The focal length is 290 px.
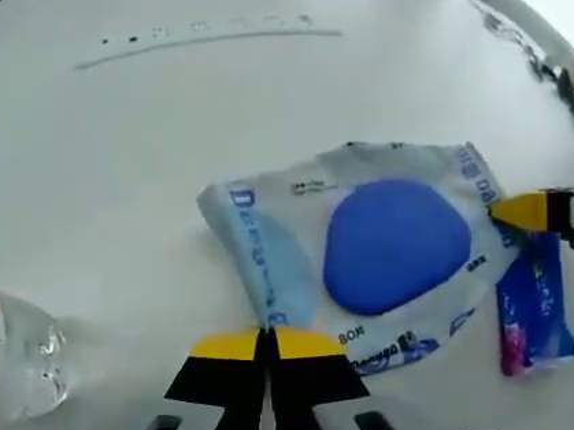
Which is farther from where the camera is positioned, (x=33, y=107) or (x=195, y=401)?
(x=33, y=107)

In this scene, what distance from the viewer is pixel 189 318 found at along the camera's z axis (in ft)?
0.436

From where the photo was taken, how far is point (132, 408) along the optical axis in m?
0.105

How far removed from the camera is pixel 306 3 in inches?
12.71

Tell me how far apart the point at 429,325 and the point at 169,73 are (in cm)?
26.5

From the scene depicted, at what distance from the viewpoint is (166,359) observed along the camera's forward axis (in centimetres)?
12.1

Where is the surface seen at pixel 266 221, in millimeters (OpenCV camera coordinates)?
(-10, 3, 139)

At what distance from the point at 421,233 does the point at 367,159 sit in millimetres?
56

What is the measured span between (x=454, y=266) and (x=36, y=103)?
35.5cm

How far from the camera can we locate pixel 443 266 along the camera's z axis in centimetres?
15.8

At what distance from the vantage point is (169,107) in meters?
0.192

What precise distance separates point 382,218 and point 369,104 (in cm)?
12.3

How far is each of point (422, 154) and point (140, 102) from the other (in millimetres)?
214

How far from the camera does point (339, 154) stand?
170 millimetres

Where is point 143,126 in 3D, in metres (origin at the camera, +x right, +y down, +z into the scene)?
(-0.100, -0.062, 0.180)

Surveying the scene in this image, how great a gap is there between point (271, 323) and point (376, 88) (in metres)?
0.228

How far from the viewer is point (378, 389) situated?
132mm

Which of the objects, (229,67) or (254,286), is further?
(229,67)

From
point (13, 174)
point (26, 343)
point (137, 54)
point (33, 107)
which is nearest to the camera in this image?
point (26, 343)

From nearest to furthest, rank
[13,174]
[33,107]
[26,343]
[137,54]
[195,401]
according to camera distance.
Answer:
[195,401]
[26,343]
[13,174]
[33,107]
[137,54]

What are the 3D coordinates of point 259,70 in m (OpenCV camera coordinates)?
(-0.021, -0.124, 0.228)

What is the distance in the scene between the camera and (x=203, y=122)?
0.625 feet
